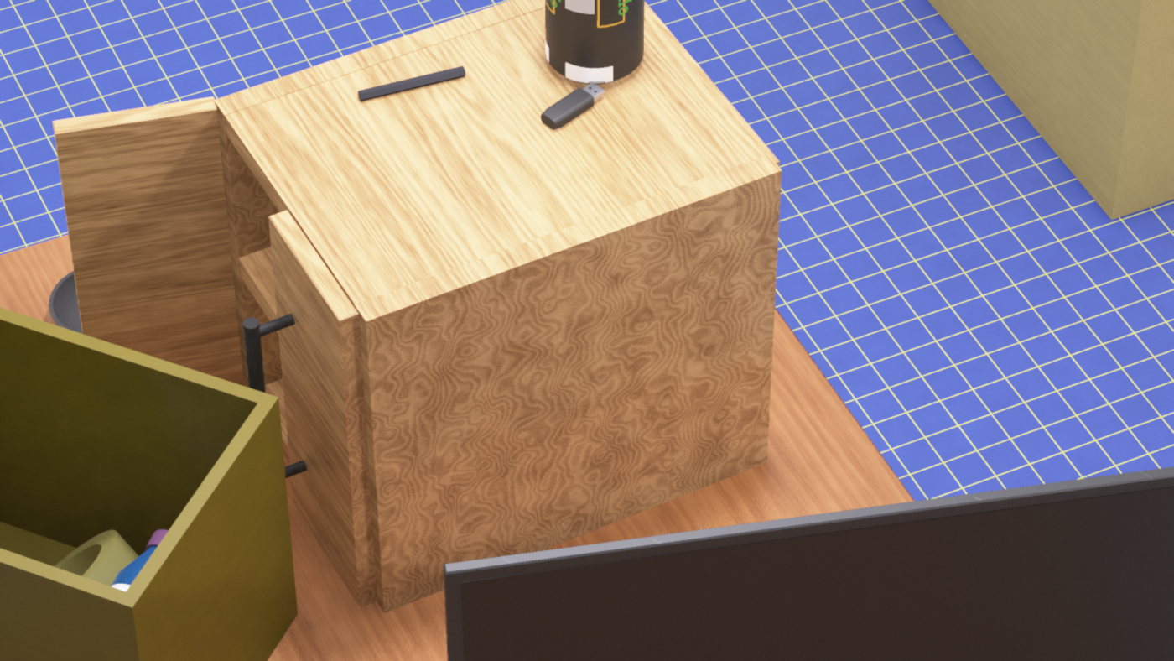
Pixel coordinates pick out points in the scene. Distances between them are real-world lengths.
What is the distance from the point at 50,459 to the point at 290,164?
0.278 metres

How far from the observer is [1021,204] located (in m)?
4.104

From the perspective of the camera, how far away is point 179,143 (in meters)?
2.485

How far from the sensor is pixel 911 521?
6.718ft

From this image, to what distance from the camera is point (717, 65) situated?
427.6cm

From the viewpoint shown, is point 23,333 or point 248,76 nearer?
point 23,333

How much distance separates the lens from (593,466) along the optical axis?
8.312ft

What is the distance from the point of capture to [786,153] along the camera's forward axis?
13.664 ft

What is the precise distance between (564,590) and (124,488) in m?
0.554

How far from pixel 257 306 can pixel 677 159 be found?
1.178 ft

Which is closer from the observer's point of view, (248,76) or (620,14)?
(620,14)

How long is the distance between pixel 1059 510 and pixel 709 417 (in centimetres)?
53.3

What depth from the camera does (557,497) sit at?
2536 mm

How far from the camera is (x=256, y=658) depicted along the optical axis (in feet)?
8.115

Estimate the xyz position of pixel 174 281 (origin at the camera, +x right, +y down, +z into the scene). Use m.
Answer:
(-0.296, -0.035, 2.575)

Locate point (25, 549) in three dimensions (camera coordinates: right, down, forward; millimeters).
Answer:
(-402, 157, 2566)

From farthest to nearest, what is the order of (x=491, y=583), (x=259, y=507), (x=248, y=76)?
(x=248, y=76) > (x=259, y=507) > (x=491, y=583)
